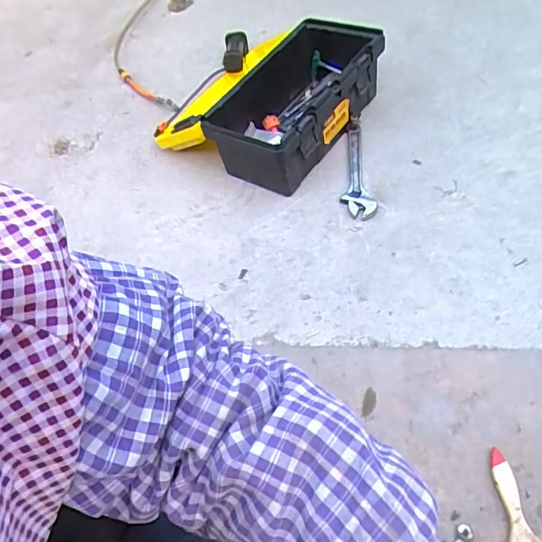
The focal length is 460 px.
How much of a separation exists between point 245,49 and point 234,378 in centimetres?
141.3

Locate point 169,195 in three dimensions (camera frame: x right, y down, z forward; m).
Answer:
(-0.240, -0.178, 1.089)

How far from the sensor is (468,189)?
3.235 feet

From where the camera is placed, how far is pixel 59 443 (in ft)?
0.697

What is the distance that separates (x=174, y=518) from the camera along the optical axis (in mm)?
278

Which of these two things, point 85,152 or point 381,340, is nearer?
point 381,340

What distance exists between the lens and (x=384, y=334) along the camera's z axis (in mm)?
813

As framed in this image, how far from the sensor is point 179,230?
3.399 feet

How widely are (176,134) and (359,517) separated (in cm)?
99.8

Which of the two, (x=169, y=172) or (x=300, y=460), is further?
(x=169, y=172)

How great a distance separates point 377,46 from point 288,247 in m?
0.556

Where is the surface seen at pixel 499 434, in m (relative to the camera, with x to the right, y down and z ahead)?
(0.331, 0.236, 0.668)

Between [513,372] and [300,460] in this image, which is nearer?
[300,460]

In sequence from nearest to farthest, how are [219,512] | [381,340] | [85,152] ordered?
[219,512] < [381,340] < [85,152]

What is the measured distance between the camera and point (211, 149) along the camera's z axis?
1.077 meters

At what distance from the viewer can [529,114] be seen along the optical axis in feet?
3.607

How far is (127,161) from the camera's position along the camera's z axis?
1211 millimetres

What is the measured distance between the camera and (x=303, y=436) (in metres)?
0.258

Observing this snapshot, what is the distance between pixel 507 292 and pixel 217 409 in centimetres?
71.9

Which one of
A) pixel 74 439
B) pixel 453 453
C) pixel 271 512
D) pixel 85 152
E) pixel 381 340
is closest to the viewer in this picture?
pixel 74 439

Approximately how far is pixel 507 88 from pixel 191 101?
32.76 inches

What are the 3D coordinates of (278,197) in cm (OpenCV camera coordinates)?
(1.7, -17.1, 106.8)

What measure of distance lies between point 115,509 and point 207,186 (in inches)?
34.17
